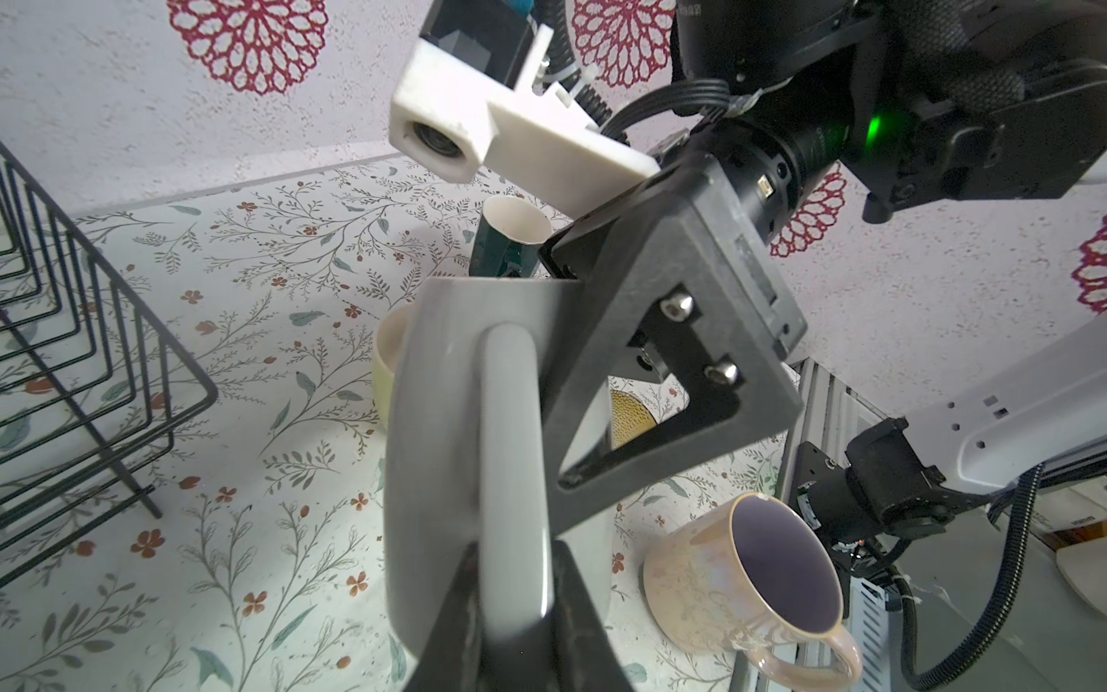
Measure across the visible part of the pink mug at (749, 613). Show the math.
Real span: about 12.8 cm
Endpoints: (681, 648), (834, 571)
Apparent span = sqrt((834 - 681)^2 + (648 - 571)^2) = 171 px
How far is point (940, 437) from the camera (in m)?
0.33
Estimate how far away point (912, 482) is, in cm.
33.6
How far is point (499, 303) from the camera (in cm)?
9.9
